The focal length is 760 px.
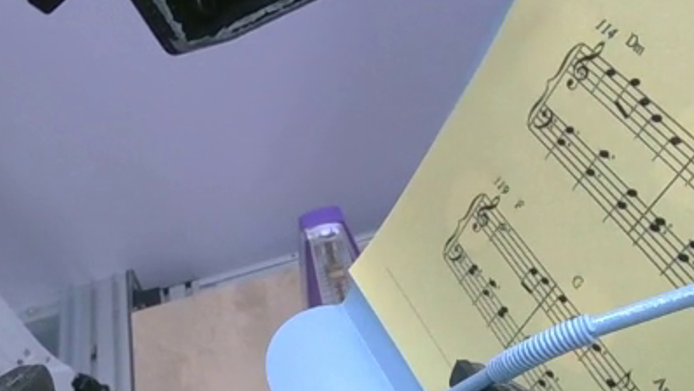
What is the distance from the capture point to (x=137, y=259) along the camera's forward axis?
94.4 centimetres

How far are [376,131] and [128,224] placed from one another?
0.319 metres

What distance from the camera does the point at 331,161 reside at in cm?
92.5

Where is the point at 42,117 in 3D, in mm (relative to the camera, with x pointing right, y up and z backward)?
(-330, 85, -801)

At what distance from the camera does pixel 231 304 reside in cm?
89.6

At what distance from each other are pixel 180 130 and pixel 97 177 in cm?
11.5

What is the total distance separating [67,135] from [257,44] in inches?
9.11

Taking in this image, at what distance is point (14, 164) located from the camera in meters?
0.825

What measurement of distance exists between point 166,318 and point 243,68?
309 millimetres

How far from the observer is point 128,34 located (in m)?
0.772

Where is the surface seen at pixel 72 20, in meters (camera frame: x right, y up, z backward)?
(-0.274, 0.174, -0.750)

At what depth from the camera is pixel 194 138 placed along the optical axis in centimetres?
86.3

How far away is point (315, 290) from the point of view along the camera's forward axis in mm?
699

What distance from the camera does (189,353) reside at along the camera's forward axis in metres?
0.846

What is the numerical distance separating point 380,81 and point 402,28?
0.063m

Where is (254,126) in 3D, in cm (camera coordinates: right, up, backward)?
(-10.8, 7.7, -87.1)

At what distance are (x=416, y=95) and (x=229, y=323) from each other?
1.114 feet

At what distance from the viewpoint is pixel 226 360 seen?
83.2 centimetres
